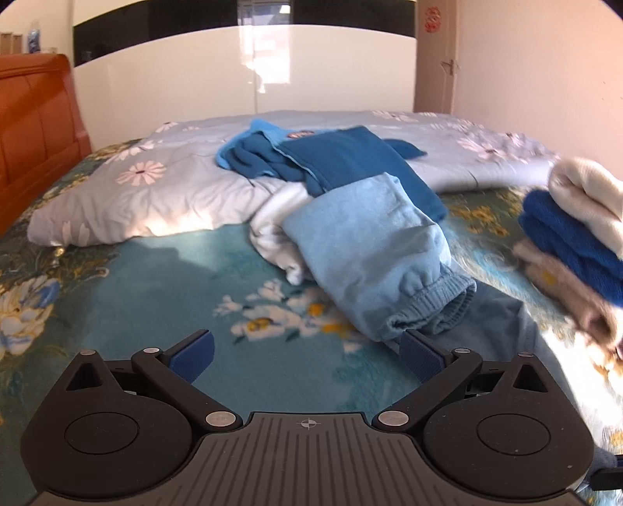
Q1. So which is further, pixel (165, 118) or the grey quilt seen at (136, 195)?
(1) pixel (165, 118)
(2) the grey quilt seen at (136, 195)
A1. 1

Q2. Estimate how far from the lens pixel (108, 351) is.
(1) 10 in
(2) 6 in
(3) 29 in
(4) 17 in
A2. 1

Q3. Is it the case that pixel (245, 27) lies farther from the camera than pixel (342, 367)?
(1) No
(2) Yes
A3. 2

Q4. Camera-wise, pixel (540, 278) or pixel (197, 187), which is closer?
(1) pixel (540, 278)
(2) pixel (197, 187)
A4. 1

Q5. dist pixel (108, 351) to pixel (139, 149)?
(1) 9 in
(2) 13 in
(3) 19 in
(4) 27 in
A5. 4

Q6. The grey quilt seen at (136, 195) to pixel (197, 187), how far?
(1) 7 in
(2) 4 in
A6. 2

